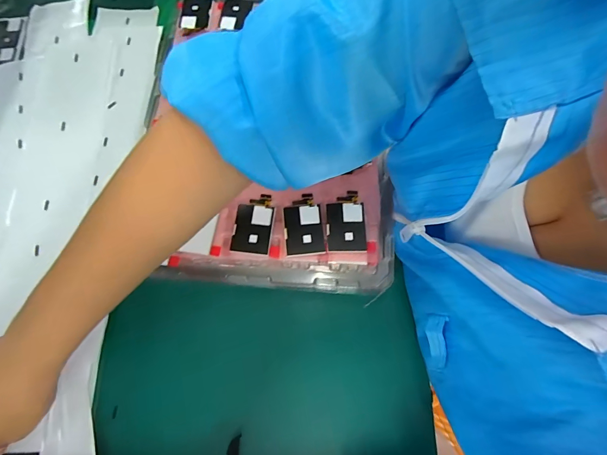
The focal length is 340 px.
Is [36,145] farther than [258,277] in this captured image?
Yes

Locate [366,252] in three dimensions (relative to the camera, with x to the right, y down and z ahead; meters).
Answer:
(0.056, 0.023, 0.301)

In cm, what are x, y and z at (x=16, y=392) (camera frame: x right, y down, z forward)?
(-18.2, 10.5, 21.4)

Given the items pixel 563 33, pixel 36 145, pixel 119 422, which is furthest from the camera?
pixel 36 145

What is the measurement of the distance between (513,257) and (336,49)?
15.7 cm

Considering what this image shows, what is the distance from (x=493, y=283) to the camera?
188 mm

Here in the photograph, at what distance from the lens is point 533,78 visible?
5.76 inches

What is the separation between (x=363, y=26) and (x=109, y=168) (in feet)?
1.025

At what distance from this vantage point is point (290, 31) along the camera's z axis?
0.164 meters

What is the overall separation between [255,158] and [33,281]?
0.267 meters

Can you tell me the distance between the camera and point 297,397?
0.329 m

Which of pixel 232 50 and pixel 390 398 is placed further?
pixel 390 398

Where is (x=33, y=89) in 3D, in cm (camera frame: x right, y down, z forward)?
(-31.2, -16.0, 39.0)

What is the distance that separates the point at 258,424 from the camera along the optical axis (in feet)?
1.023

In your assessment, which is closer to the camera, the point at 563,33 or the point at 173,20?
the point at 563,33

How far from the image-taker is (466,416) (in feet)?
0.693

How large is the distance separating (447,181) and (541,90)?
83 mm

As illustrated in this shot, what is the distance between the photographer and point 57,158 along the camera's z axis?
0.363 m

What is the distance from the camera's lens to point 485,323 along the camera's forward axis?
0.682ft

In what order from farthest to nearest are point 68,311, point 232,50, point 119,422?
1. point 119,422
2. point 68,311
3. point 232,50

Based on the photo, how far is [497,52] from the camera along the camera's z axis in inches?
6.01

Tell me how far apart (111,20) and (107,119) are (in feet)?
0.489

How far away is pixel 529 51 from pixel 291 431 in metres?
0.327
